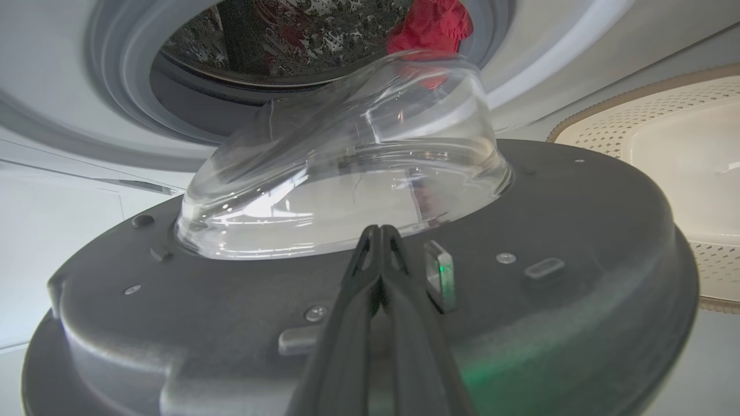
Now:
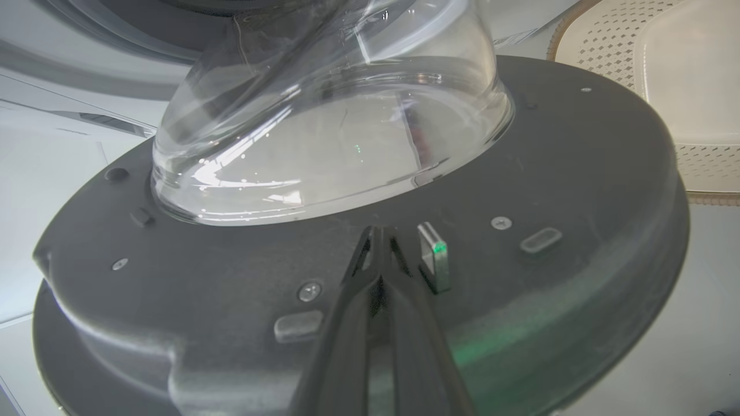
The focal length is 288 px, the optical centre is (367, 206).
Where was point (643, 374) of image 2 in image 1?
out of view
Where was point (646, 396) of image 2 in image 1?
out of view
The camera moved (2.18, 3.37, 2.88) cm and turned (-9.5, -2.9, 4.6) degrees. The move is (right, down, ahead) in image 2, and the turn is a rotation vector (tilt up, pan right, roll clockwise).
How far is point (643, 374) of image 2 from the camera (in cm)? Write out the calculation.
In image 1: out of view, so can't triangulate
Depth by eye ≈ 38.5 cm
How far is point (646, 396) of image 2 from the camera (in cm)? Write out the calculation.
In image 1: out of view, so can't triangulate
Depth by eye ≈ 37.5 cm
